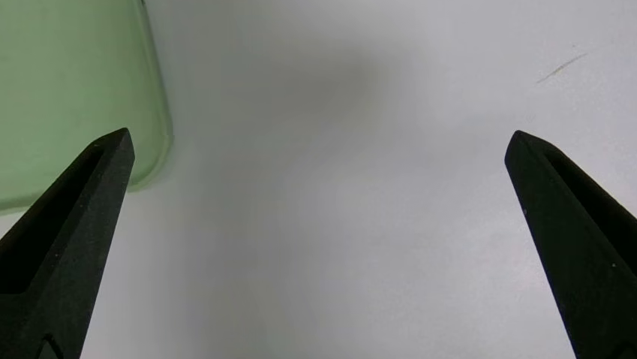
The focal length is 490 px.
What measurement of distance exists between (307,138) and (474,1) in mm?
104

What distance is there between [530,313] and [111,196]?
22.8 centimetres

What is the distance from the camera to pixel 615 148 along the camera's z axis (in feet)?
0.786

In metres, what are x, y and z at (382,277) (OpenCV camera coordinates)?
(0.034, 0.053, 0.268)

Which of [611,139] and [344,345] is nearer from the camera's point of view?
[611,139]

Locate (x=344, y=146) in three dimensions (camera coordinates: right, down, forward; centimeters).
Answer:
(1.3, -1.8, 25.8)

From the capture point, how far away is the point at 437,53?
0.243m

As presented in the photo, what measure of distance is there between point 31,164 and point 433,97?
0.238 m

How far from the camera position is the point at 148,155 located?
0.894 ft

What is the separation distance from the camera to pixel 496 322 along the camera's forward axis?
26.3 cm

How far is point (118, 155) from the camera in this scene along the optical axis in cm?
10.7

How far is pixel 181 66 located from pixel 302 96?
7.0 centimetres

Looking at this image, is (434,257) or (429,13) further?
(434,257)

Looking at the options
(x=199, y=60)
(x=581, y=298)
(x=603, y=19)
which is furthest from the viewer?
(x=199, y=60)

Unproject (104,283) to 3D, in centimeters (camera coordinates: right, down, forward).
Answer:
(-13.4, 6.5, 29.4)

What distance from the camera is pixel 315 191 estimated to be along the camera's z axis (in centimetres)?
26.4

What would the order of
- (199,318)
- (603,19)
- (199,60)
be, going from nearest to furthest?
1. (603,19)
2. (199,60)
3. (199,318)

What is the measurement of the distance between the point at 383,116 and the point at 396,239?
2.57 inches

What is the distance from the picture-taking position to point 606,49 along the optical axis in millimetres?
232

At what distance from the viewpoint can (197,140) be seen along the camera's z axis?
0.880 feet

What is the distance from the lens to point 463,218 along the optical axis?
0.256 m

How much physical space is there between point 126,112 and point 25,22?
0.265ft

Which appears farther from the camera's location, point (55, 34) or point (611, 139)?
point (55, 34)
